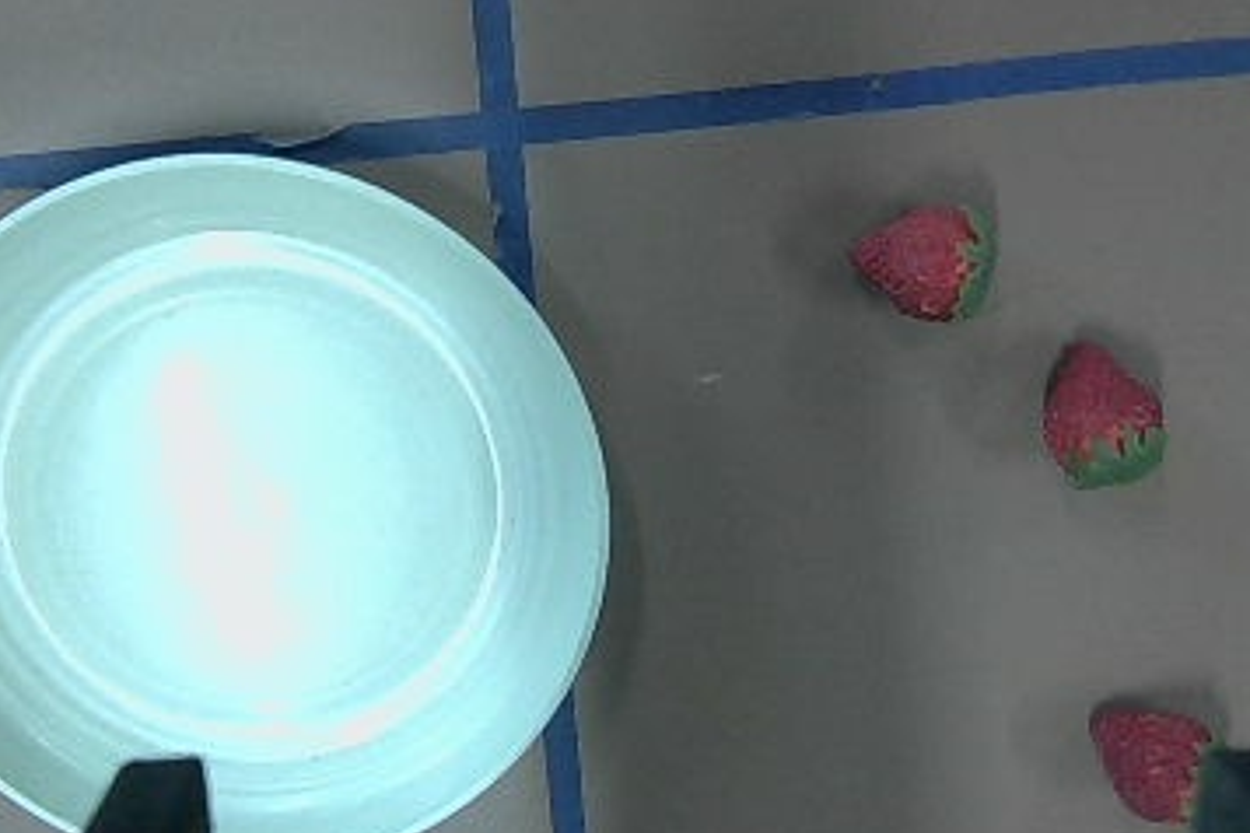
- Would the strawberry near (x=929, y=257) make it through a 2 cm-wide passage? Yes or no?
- No.
